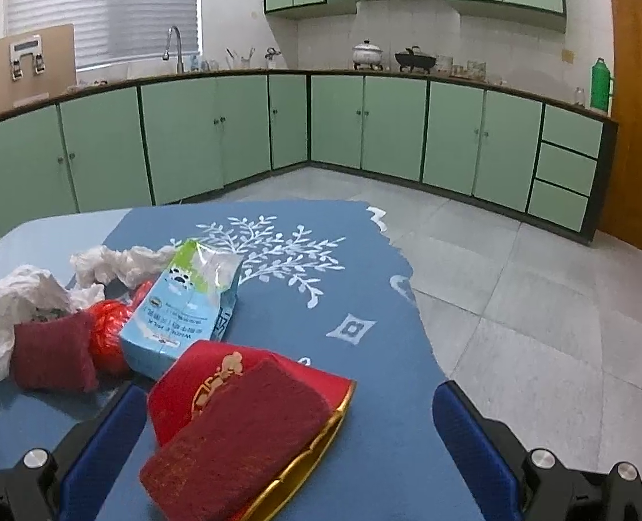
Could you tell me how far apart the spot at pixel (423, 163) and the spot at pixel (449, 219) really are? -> The distance is about 0.52 metres.
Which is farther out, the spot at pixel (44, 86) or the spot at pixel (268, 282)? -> The spot at pixel (44, 86) is further.
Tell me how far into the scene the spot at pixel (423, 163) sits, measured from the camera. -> Roughly 2.15 metres from the viewpoint.
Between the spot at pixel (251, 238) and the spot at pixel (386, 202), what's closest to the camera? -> The nearer one is the spot at pixel (251, 238).
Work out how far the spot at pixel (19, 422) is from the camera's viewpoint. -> 0.14 metres from the camera.
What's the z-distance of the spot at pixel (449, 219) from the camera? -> I'd estimate 1.81 metres.
